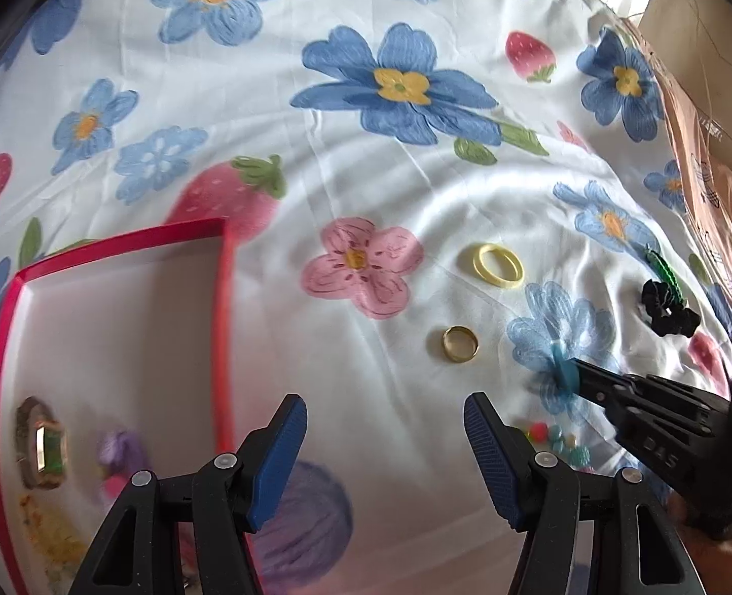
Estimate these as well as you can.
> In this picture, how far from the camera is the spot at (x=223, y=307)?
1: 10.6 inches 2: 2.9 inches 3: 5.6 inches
3
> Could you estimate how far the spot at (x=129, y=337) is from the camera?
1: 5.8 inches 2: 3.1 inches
1
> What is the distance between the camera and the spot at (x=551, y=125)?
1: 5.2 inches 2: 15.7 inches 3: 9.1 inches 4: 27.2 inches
2
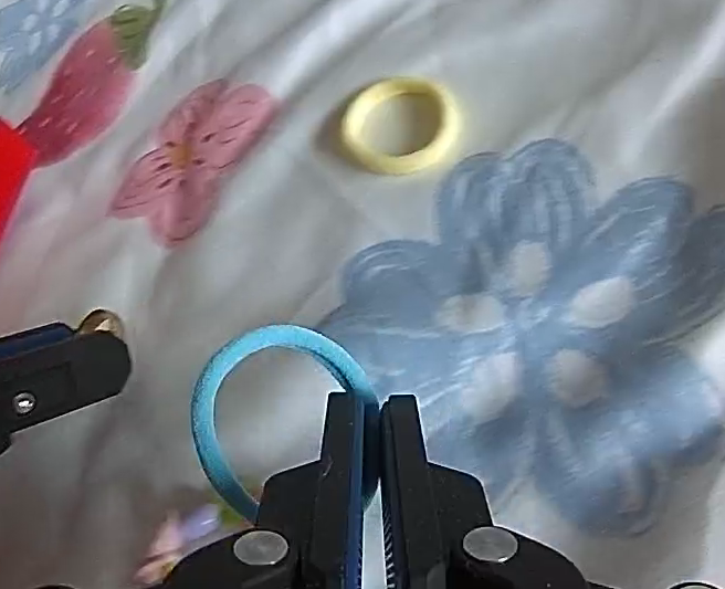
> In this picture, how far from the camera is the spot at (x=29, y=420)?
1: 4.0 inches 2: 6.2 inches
2
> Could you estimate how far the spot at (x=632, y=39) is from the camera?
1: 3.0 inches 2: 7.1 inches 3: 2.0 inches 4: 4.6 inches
2
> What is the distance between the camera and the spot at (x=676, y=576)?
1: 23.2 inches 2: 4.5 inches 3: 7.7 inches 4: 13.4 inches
2
